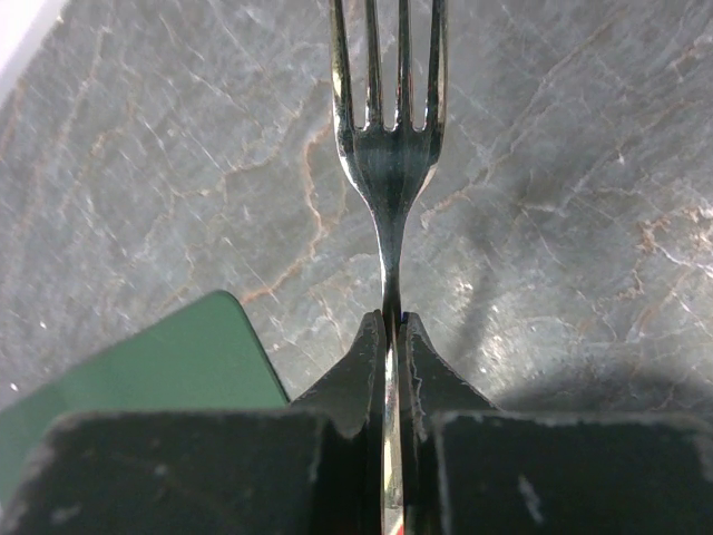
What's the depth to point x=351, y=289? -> 220 mm
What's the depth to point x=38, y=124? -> 307 mm
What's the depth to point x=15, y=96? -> 311 mm
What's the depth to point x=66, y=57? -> 277 mm
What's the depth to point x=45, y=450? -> 35 mm
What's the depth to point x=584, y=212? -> 160 mm
